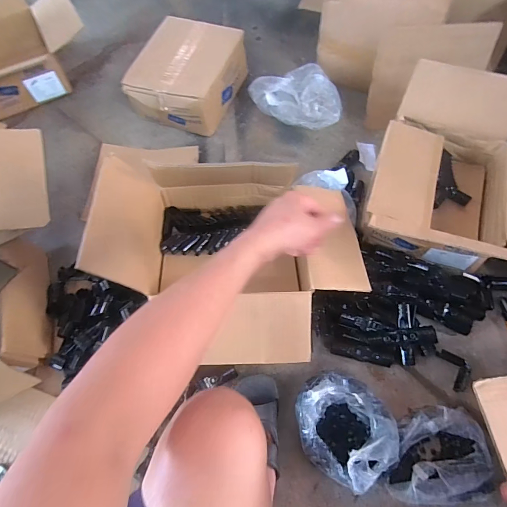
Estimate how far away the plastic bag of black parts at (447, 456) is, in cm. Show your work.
Edges: (386, 478), (495, 478)
Physical size: about 20.8 cm
Size in pixels = 495 - 386 = 109 px
Focal length: about 330 px
Depth = focal length * physical size / size in pixels = 330 * 20.8 / 109 = 63.0 cm
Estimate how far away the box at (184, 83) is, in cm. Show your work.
Edges: (216, 24), (160, 123)
Physical size: about 36.2 cm
Size in pixels = sqrt((216 - 160)^2 + (123 - 24)^2) = 114 px
Depth = focal length * physical size / size in pixels = 330 * 36.2 / 114 = 104.8 cm
